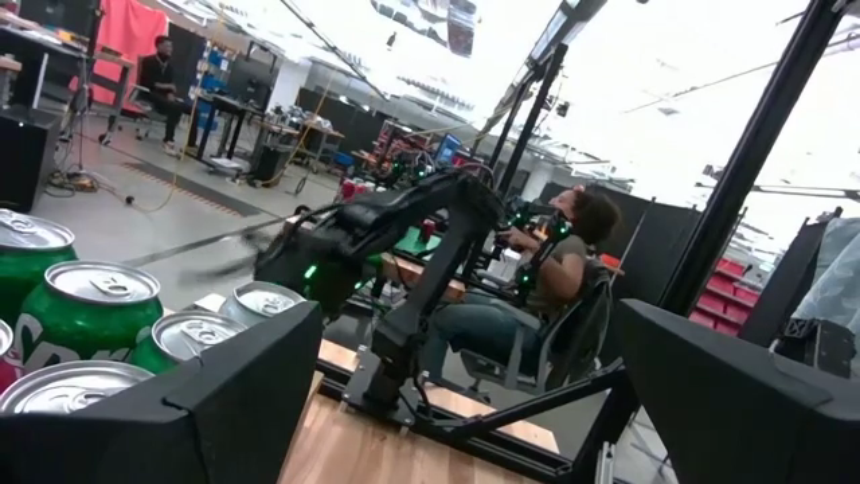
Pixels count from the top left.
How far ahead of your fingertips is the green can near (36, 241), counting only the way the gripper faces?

approx. 14.5 cm

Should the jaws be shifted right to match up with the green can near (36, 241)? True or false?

false

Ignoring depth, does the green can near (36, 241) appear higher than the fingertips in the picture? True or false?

true

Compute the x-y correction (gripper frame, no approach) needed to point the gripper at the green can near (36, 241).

left by 24.7 cm / down by 3.0 cm

